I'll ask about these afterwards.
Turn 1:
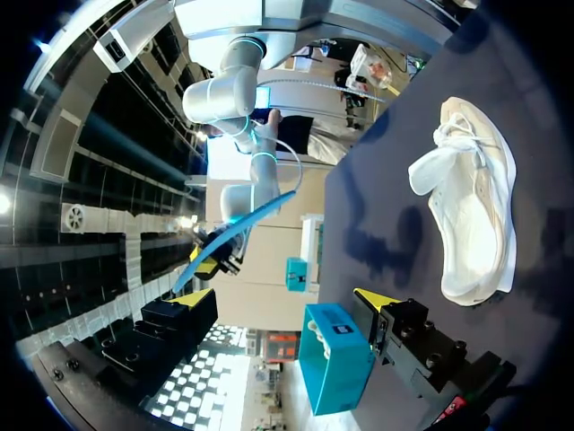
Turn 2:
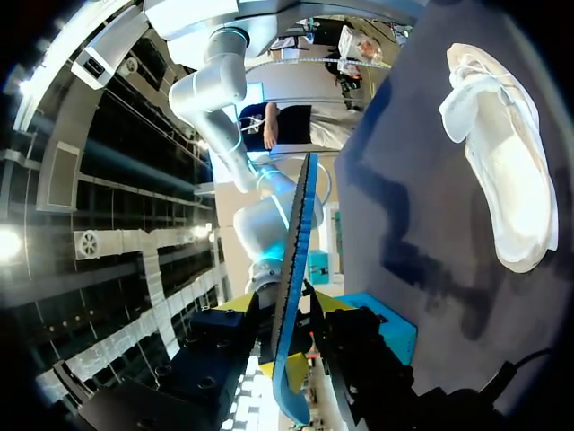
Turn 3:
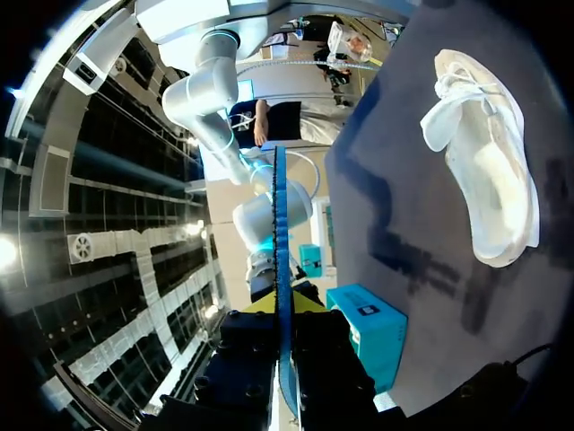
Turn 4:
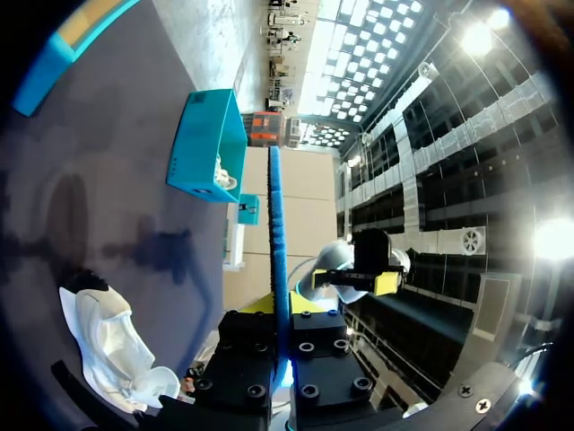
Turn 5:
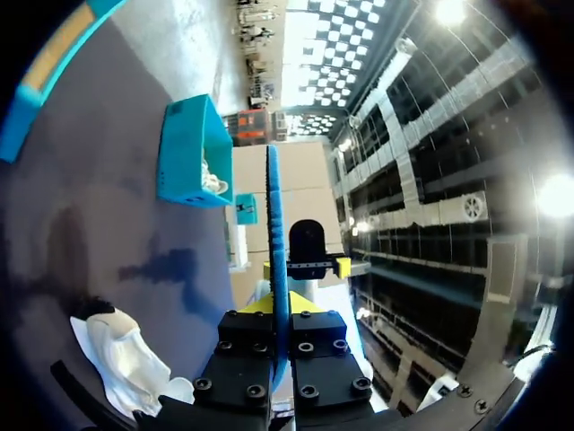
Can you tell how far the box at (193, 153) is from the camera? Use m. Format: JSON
{"value_m": 0.42}
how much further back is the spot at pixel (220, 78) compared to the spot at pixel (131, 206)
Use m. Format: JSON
{"value_m": 2.88}
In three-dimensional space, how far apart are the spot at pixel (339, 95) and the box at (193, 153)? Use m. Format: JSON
{"value_m": 7.79}
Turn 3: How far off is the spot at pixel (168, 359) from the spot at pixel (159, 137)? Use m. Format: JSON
{"value_m": 6.18}
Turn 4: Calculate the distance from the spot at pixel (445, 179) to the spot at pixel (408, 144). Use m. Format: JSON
{"value_m": 1.55}
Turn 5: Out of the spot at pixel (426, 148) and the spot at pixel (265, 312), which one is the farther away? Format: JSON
{"value": "spot at pixel (426, 148)"}
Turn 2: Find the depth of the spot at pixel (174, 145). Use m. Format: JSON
{"value_m": 4.35}
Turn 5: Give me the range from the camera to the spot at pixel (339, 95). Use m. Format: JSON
{"value_m": 6.12}
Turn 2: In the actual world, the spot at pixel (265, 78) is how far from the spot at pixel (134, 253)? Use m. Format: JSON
{"value_m": 4.26}
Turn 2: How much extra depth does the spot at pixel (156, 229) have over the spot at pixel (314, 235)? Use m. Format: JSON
{"value_m": 1.66}
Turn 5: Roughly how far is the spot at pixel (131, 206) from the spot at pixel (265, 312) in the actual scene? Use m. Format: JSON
{"value_m": 0.40}
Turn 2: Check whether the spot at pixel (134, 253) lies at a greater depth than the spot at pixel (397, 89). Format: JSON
{"value": true}
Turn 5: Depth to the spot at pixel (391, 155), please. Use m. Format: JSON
{"value_m": 4.61}
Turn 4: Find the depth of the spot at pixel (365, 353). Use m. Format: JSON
{"value_m": 4.59}
